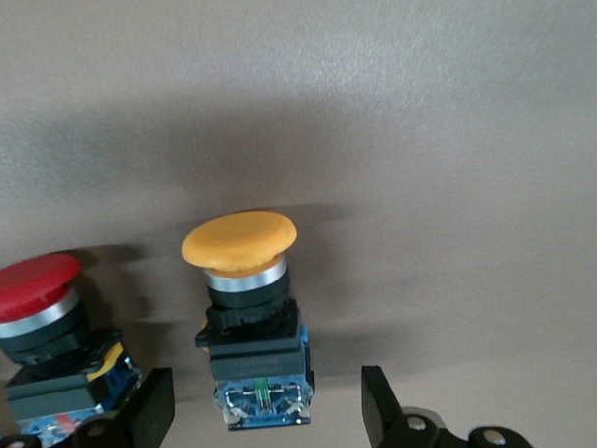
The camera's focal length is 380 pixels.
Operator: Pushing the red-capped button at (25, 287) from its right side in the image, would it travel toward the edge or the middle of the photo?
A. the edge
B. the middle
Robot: A
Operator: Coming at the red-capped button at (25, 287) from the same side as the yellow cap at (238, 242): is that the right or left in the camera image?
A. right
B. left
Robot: A
